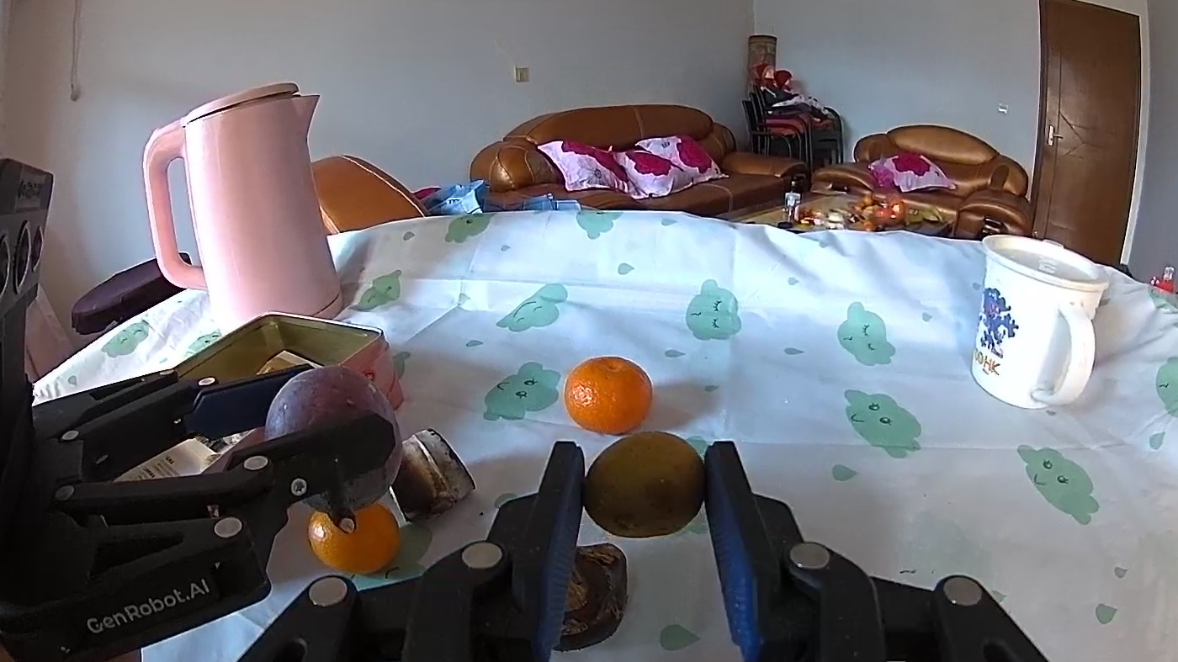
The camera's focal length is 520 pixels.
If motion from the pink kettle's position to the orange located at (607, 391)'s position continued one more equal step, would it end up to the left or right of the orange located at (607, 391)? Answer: right
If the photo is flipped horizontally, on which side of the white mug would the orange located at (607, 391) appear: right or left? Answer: right
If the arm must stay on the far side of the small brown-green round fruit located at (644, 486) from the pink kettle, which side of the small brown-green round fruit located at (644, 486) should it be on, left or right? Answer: right
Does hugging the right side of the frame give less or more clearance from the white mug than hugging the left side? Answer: less
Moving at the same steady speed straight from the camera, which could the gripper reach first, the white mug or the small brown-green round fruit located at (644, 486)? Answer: the small brown-green round fruit
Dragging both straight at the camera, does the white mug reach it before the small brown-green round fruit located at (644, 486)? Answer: no
